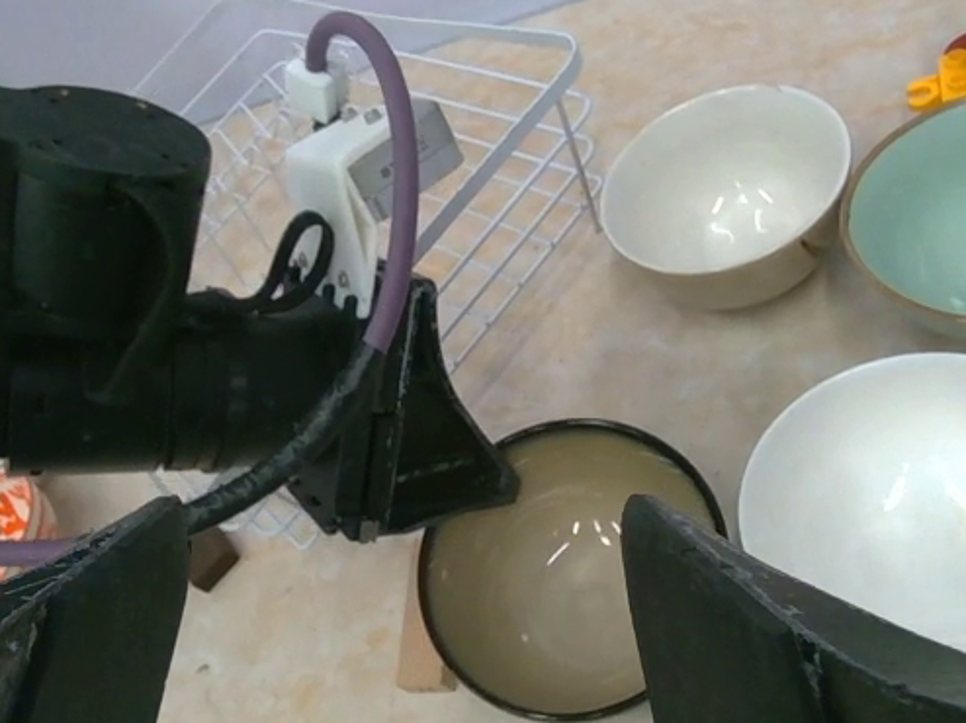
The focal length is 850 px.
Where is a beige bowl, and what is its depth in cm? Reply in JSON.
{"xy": [526, 616], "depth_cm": 37.2}
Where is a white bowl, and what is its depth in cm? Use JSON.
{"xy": [941, 499], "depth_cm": 32.9}
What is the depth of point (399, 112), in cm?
25.3
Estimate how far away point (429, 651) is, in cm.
40.2
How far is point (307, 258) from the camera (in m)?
0.292
